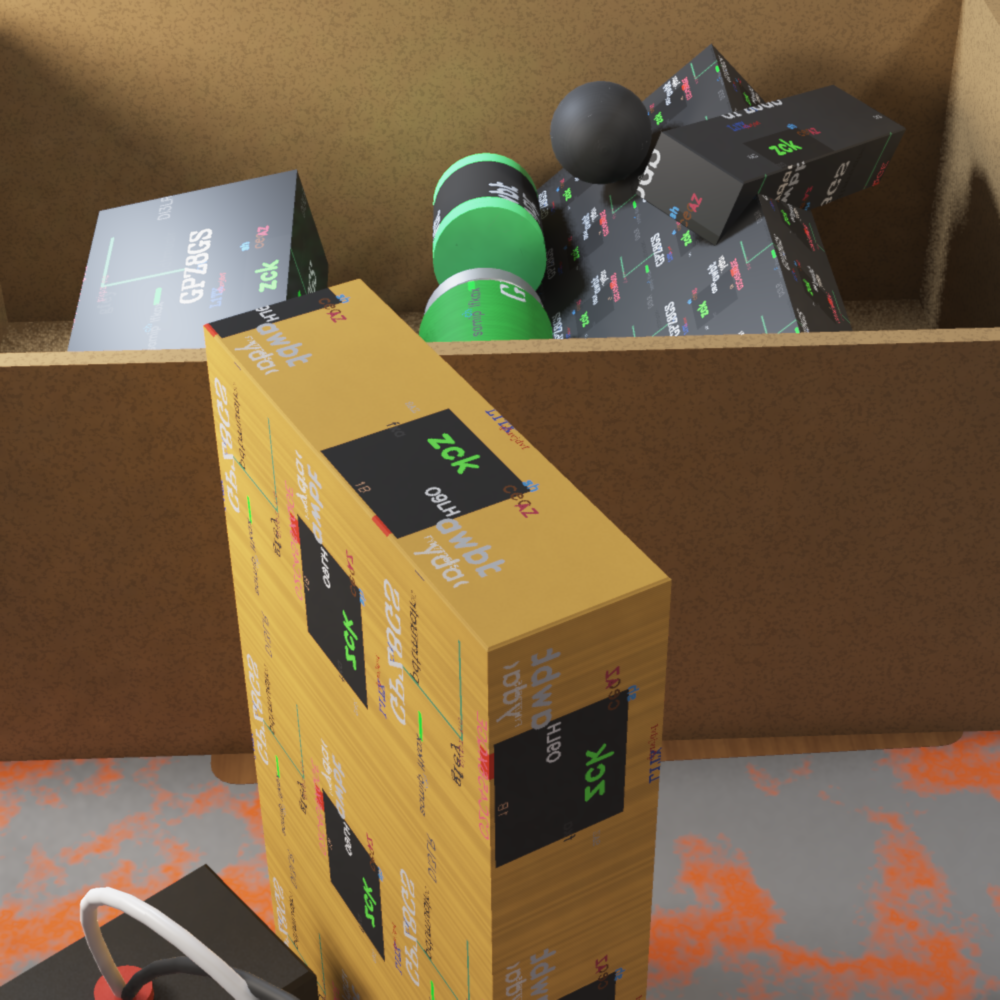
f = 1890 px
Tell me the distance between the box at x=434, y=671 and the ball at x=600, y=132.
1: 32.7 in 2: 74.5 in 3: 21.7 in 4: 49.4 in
3

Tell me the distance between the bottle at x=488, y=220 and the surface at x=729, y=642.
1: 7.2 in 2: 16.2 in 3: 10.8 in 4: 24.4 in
3

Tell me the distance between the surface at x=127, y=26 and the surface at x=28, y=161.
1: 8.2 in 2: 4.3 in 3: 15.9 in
2

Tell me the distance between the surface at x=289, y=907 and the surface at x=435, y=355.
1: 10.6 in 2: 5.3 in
1

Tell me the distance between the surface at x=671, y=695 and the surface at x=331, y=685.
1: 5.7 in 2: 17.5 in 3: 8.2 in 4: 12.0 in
4

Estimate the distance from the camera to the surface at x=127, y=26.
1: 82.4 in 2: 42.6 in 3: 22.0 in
2

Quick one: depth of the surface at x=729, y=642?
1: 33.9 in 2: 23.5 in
1

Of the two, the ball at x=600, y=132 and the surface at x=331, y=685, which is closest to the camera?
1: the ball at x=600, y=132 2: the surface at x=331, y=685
2

